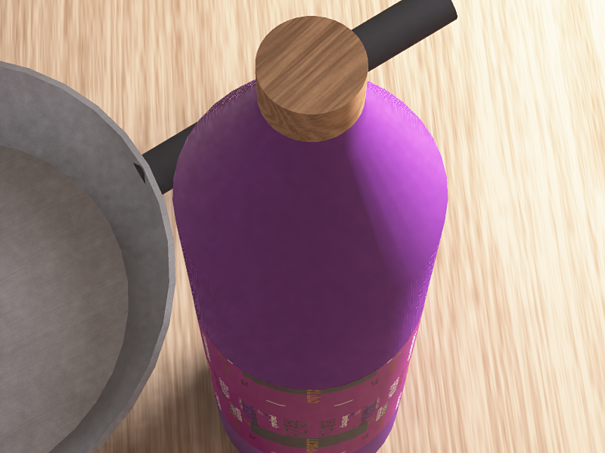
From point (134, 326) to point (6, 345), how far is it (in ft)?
0.210

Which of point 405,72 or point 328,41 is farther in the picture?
point 405,72

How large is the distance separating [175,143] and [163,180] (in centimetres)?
1.9

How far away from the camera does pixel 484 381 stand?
2.085 ft

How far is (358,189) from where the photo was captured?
37.6 cm

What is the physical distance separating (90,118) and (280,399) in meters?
0.219

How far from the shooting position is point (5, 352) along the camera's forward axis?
0.637m

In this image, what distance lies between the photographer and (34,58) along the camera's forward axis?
0.707m

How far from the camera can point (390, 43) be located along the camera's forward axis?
63.5 cm

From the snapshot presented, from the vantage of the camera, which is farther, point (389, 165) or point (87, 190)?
point (87, 190)

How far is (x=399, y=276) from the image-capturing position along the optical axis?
1.325ft

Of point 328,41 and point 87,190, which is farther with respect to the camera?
point 87,190

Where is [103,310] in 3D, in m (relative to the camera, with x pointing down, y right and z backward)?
(0.041, -0.097, -0.646)

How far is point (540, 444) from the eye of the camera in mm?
623

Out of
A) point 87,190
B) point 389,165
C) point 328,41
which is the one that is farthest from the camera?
point 87,190

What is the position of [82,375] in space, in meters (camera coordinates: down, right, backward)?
(0.072, -0.106, -0.633)

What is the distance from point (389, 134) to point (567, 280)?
0.298 m

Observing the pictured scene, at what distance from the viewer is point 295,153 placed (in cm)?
36.3

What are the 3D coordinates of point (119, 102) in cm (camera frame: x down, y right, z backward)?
(-6.6, -9.7, -69.6)

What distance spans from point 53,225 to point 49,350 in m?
0.066

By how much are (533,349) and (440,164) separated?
24.6 cm

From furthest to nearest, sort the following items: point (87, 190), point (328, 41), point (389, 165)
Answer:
point (87, 190)
point (389, 165)
point (328, 41)

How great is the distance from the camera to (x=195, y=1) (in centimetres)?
72.1
